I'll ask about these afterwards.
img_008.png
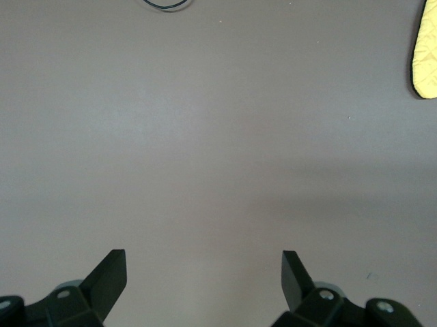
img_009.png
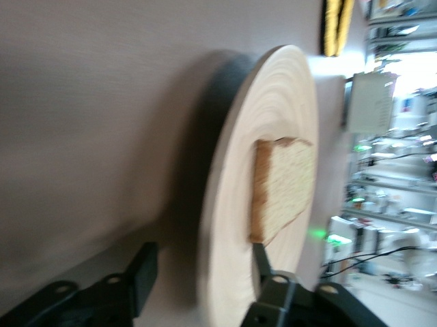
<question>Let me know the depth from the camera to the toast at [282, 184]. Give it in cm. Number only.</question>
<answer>30.8</answer>
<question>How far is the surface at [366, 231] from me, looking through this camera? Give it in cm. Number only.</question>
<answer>114.9</answer>
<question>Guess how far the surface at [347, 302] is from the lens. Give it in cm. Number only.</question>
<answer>9.8</answer>
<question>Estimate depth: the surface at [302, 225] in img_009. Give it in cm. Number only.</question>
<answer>42.6</answer>
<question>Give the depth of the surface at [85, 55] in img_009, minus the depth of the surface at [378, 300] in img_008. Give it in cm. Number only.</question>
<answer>2.1</answer>
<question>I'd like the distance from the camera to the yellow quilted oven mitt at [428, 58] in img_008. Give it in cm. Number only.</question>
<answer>55.8</answer>
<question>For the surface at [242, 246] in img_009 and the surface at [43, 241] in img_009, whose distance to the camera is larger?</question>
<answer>surface at [242, 246] in img_009</answer>
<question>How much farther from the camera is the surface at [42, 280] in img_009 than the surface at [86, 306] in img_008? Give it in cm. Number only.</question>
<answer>2.6</answer>
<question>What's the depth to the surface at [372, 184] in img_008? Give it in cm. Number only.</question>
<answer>60.5</answer>
